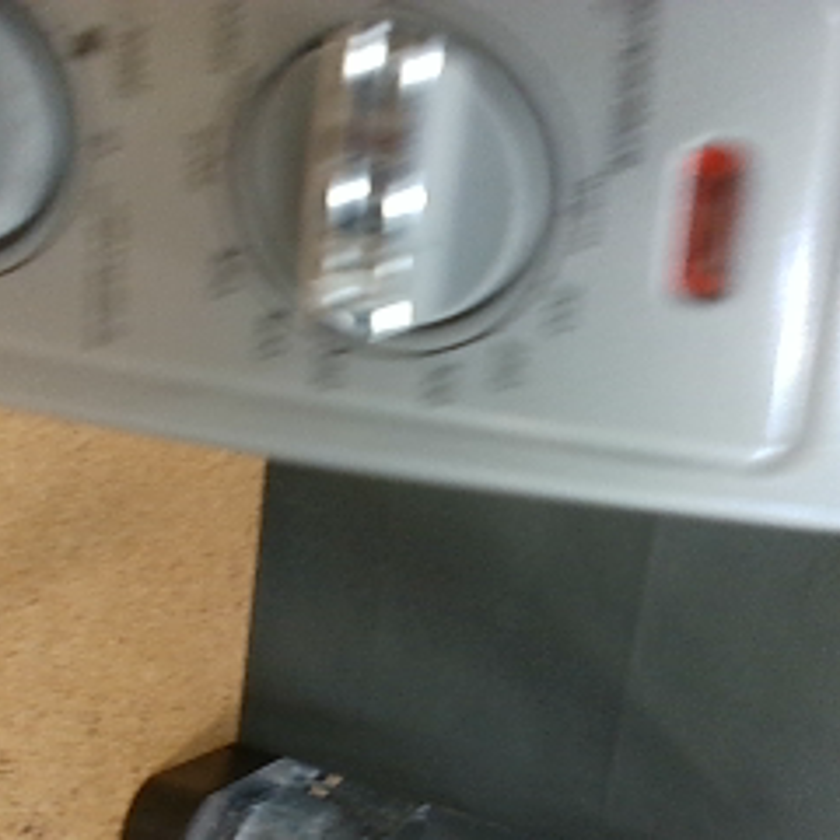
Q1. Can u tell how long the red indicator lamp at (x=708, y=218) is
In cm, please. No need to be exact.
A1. 2 centimeters

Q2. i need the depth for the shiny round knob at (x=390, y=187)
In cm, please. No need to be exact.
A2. 12 centimeters

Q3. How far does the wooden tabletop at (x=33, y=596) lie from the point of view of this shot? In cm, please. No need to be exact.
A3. 37 centimeters

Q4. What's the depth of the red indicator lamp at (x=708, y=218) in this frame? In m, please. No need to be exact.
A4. 0.13 meters

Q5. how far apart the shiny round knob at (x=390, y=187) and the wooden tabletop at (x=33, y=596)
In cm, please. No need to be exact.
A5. 30 centimeters

